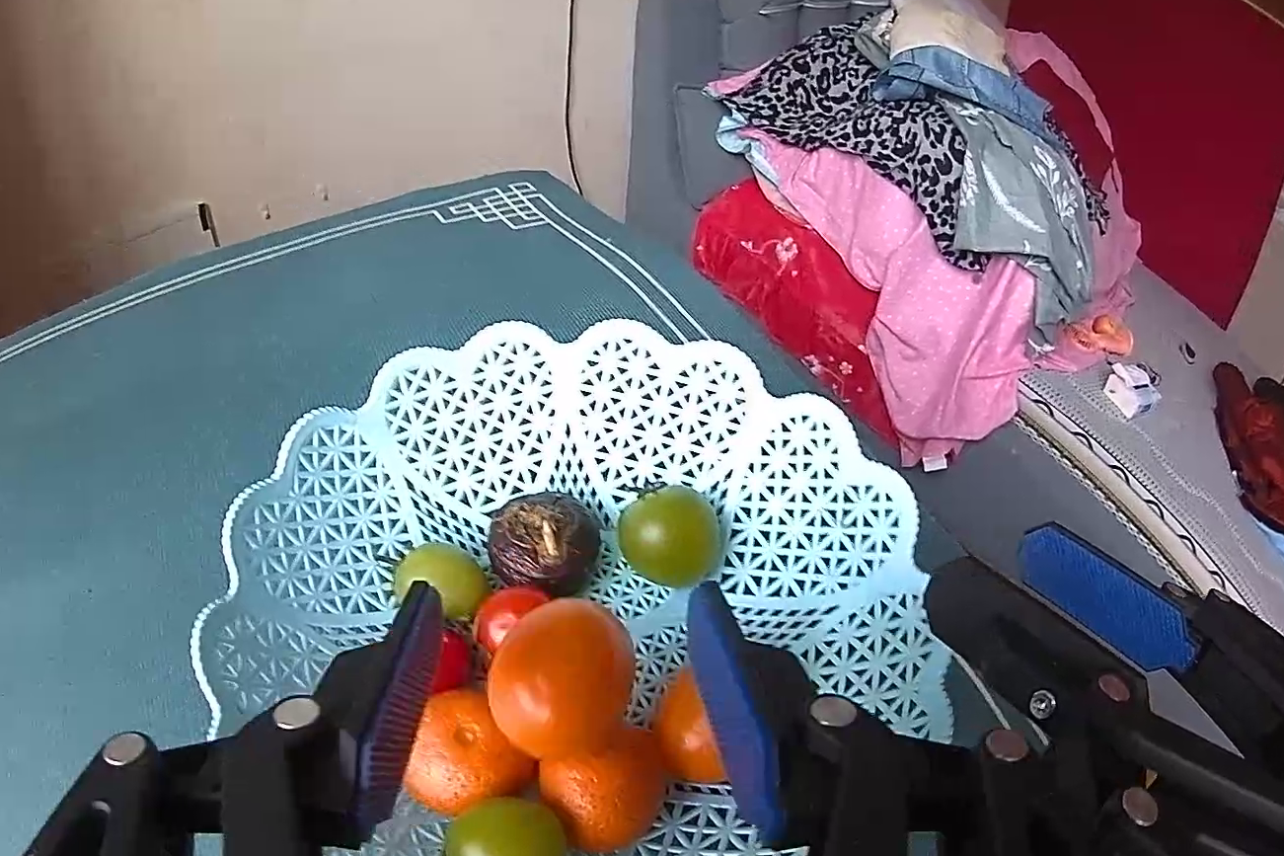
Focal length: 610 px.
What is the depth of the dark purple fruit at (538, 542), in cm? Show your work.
True size ≈ 3.8 cm
Edge pixels: (488, 534), (600, 552)
Apparent size = √((600 - 488)² + (552 - 534)²) = 113 px
Depth = focal length · true size / apparent size = 610 · 3.8 / 113 = 20.5 cm
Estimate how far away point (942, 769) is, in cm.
6.1
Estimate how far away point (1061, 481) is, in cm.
80.4
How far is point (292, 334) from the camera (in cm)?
31.9
